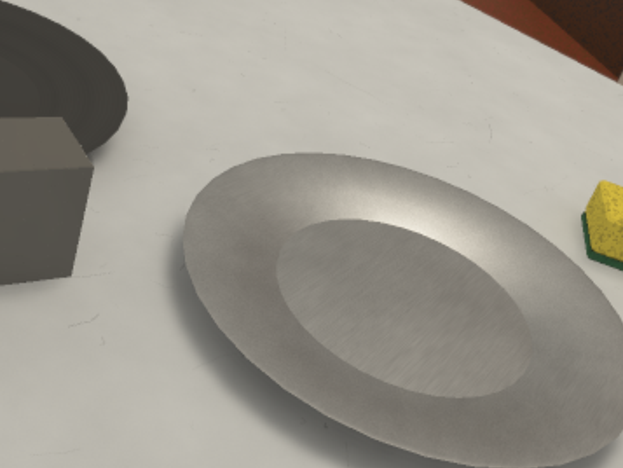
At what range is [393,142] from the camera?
0.66 metres

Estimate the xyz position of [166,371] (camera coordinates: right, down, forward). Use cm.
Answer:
(-6.3, 6.0, 40.4)

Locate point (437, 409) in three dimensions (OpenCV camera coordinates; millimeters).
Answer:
(57, 79, 424)

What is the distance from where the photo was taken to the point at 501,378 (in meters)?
0.47

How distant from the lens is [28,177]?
387 mm

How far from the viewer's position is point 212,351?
0.42 metres

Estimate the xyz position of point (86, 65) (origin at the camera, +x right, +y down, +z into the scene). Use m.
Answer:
(-0.146, -0.109, 0.586)

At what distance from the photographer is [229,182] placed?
517 millimetres

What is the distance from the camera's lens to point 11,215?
39.4 centimetres

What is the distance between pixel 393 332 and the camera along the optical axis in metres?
0.47

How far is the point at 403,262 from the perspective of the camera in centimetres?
52.5

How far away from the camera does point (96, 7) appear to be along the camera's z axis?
702 mm
